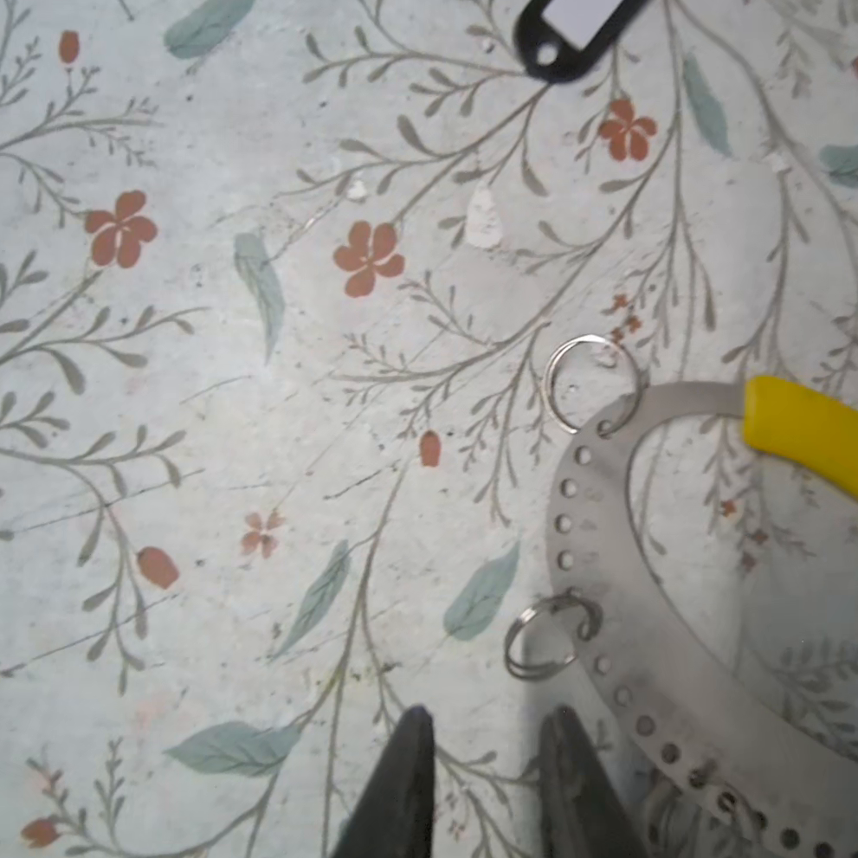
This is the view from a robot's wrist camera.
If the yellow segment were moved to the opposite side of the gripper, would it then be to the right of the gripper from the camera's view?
No
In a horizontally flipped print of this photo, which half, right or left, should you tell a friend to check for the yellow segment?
Left
